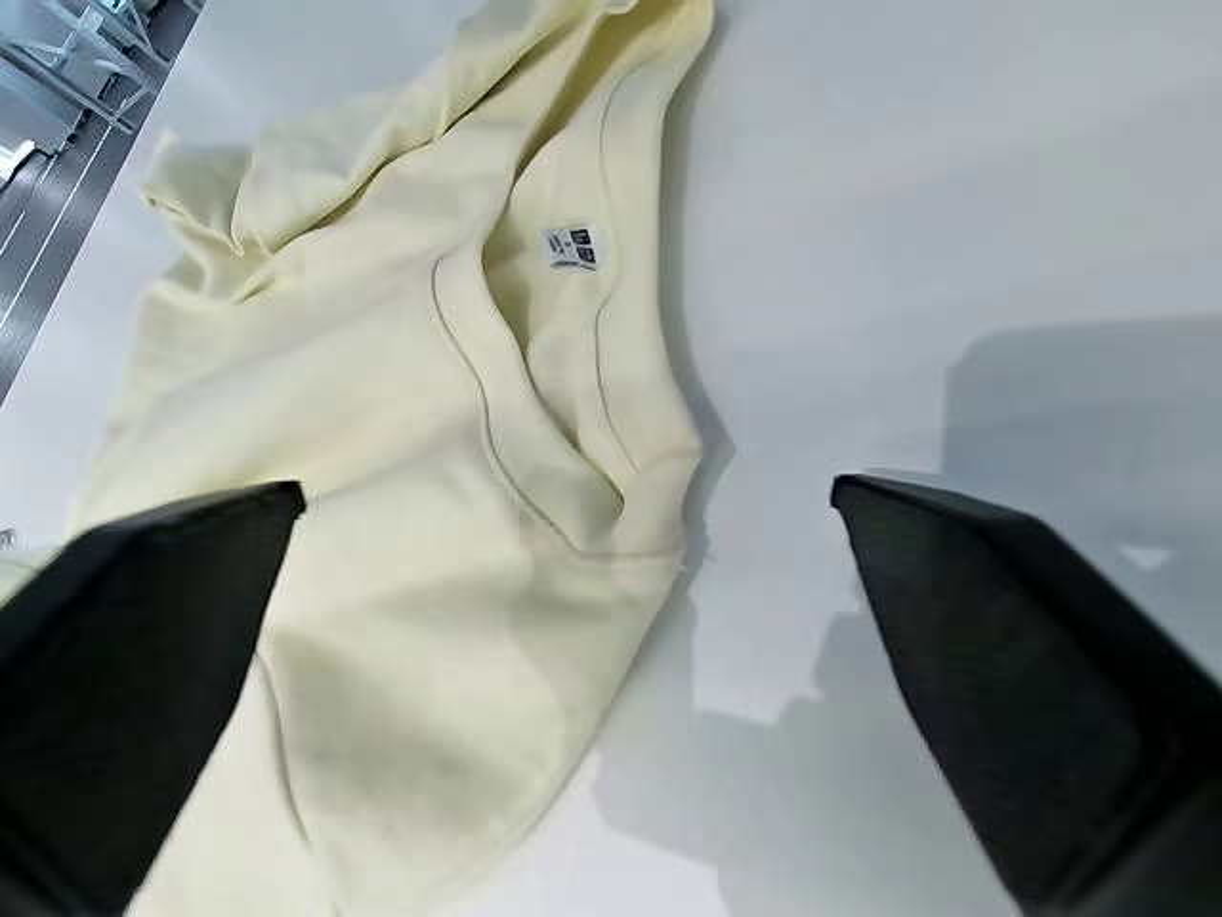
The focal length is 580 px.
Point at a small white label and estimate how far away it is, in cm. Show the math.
Pixel: (566, 251)
Endpoints: (547, 248), (594, 248)
Size in the image = 594 - 547 = 47 px
Physical size ≈ 1.3 cm
Distance = focal length × physical size / size in the image = 580 × 1.3 / 47 = 16.0 cm
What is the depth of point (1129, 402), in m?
0.094
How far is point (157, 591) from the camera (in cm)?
6.7
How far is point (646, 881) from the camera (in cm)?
11.0
